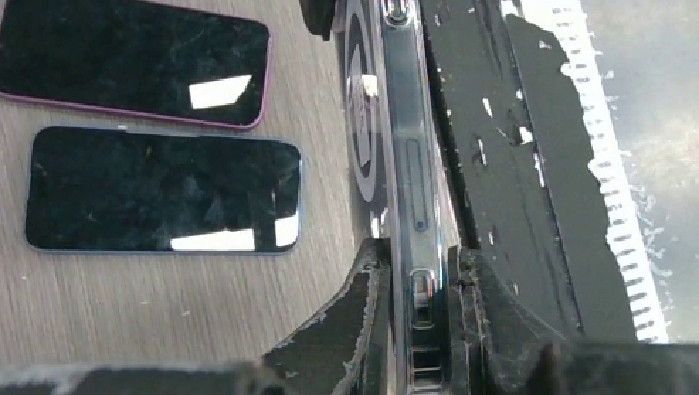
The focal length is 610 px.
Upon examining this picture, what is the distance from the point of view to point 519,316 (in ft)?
0.311

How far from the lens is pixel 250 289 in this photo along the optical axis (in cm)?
38.1

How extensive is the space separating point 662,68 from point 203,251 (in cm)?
36.3

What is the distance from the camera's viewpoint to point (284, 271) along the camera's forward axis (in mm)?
386

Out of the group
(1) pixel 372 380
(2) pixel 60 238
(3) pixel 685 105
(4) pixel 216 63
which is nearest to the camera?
(1) pixel 372 380

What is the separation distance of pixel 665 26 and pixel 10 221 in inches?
18.48

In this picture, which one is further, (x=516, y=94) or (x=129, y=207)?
(x=516, y=94)

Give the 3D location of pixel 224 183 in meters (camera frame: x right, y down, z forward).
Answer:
(-0.072, -0.009, 0.380)

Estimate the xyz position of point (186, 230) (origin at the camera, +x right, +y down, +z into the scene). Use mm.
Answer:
(-92, 19, 374)

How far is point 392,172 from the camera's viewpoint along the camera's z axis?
0.404 ft

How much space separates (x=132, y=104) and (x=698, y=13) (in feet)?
1.411

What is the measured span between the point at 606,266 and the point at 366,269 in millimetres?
347

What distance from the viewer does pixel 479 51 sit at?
0.426 m

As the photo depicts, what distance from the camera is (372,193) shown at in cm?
13.7

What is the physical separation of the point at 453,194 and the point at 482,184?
0.075ft

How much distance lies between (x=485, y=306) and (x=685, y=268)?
40.3 centimetres

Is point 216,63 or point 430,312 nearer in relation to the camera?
point 430,312

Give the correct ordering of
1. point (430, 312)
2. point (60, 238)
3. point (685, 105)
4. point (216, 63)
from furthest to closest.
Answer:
1. point (685, 105)
2. point (216, 63)
3. point (60, 238)
4. point (430, 312)

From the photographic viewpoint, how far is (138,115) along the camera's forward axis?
0.379 meters

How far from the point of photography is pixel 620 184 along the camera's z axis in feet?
1.409

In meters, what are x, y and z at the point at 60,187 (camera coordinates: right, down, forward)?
(-0.157, -0.006, 0.364)

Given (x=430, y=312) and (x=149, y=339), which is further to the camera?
(x=149, y=339)

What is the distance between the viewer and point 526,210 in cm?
41.6
